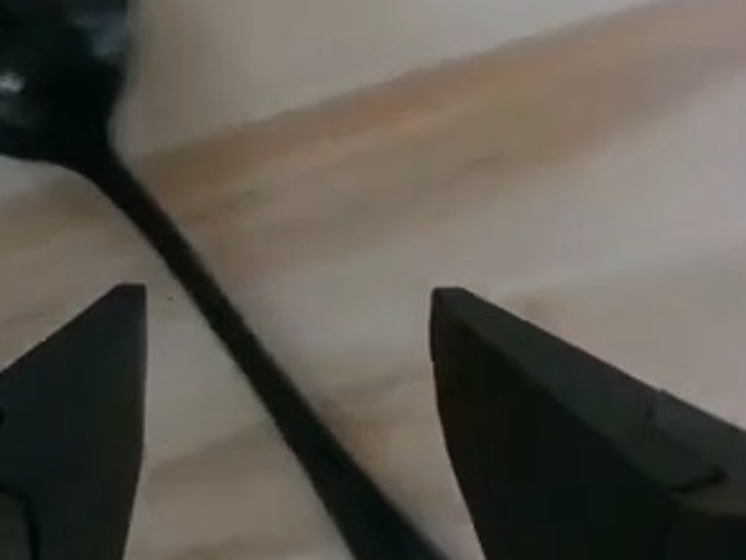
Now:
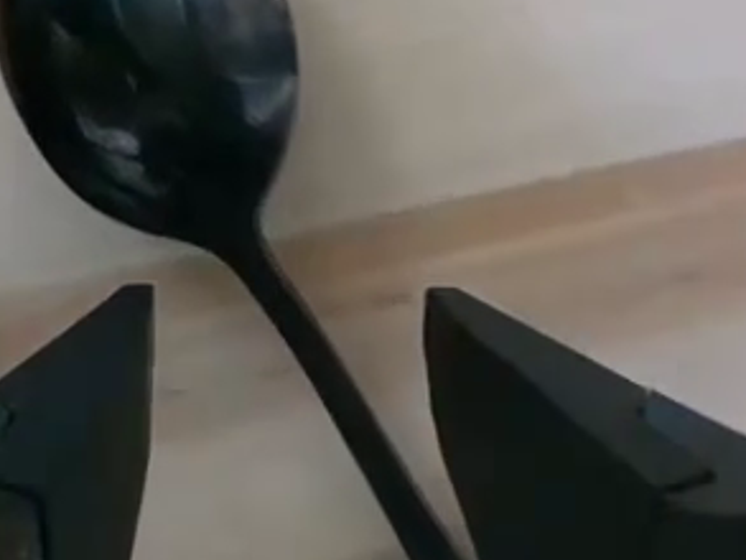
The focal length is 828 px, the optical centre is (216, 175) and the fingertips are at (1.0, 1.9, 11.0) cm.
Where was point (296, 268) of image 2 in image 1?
[155, 181]
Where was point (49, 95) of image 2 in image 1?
out of view
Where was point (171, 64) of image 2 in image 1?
[28, 11]
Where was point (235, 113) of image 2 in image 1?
[84, 49]
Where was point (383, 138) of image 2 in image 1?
[222, 60]
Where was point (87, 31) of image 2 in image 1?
out of view
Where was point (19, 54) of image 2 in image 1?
out of view
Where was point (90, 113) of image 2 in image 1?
out of view
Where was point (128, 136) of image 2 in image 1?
out of view
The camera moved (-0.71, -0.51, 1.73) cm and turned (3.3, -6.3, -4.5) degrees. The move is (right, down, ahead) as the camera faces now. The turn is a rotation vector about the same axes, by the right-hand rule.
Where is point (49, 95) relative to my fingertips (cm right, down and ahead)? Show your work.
Match in image 1: out of view, so can't triangulate
Depth ≈ 11.4 cm
Right of the camera = (x - centre x) * depth / focal length = (49 - 216) * 11.4 / 828 = -2.3 cm
Down from the camera = (y - centre y) * depth / focal length = (95 - 175) * 11.4 / 828 = -1.1 cm
Offset = (right, down, depth) - fingertips = (-2.3, -1.1, 11.4) - (1.0, 1.9, 11.0) = (-3.3, -3.0, 0.4) cm
Would the fingertips close on that exact spot? no
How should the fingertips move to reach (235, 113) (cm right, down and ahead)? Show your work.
Match in image 1: (84, 49)
Lens distortion: small
With the camera's turn undone = (84, 49) rotated by (-3.3, 6.3, 4.5) degrees = (185, 92)
Parallax in x = 185 - 235 = -50 px
Pixels from centre = 185 - 216 = -31 px
Depth = (focal length * move right - pixels from centre * move ahead) / parallax = (828 * (-0.71) - (-31) * 1.73) / (-50) = (-587.88 - (-53.63)) / (-50) = -534.25 / (-50) = 10.7 cm
Right of the camera = (x - centre x) * depth / focal length = (235 - 216) * 10.7 / 828 = 0.2 cm
Down from the camera = (y - centre y) * depth / focal length = (113 - 175) * 10.7 / 828 = -0.8 cm
Offset = (right, down, depth) - fingertips = (0.2, -0.8, 10.7) - (1.0, 1.9, 11.0) = (-0.8, -2.7, -0.3) cm
Would the fingertips close on that exact spot? no
